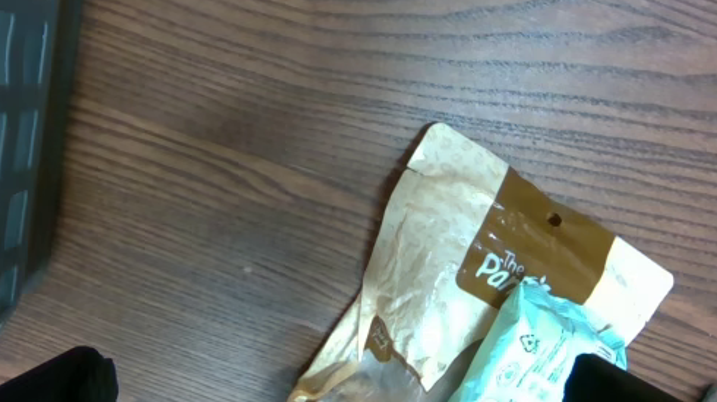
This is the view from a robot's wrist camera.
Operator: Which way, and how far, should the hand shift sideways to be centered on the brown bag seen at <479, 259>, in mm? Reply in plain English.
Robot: In the left-right direction, the brown bag seen at <479, 259> is displaced from the claw by 68 millimeters to the right.
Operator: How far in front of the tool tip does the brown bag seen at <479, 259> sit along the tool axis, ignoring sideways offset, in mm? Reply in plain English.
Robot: In the gripper's forward direction, the gap from the tips to the brown bag seen at <479, 259> measures 116 millimeters.
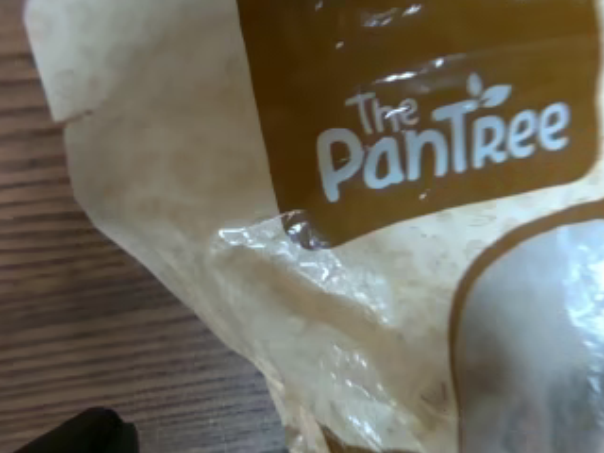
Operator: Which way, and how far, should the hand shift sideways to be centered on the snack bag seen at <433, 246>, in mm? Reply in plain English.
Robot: In the left-right direction, the snack bag seen at <433, 246> is displaced from the claw by 12 millimeters to the right.
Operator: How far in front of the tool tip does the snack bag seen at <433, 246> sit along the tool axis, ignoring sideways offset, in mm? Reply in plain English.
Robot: In the gripper's forward direction, the gap from the tips to the snack bag seen at <433, 246> measures 38 millimeters.
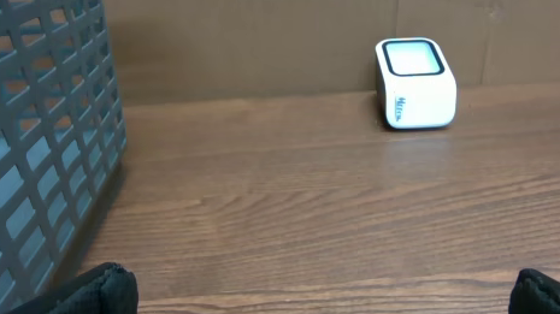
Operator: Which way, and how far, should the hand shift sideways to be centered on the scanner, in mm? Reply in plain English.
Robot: In the left-right direction, the scanner is displaced from the claw by 118 millimeters to the right.
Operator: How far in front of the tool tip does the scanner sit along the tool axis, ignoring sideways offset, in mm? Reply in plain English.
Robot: In the gripper's forward direction, the gap from the tips to the scanner measures 399 millimeters.
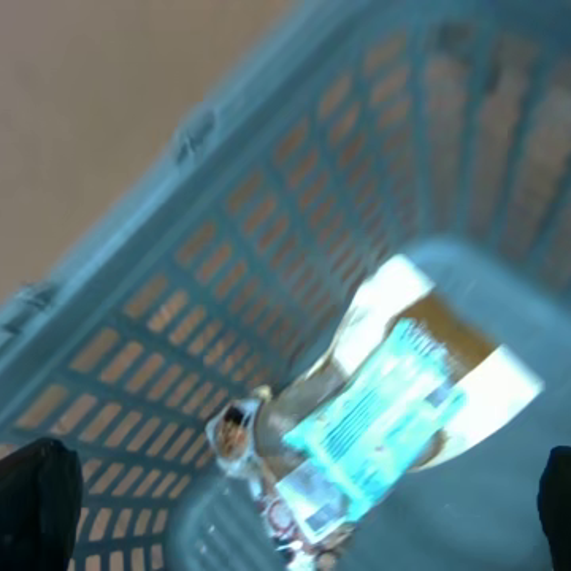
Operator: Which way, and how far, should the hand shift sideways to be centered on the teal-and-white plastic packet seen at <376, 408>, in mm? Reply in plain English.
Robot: In the left-right direction, the teal-and-white plastic packet seen at <376, 408> is displaced from the claw by 52 millimeters to the right.
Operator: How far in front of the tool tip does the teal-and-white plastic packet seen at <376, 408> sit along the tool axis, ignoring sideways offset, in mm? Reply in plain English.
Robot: In the gripper's forward direction, the gap from the tips to the teal-and-white plastic packet seen at <376, 408> measures 232 millimeters.
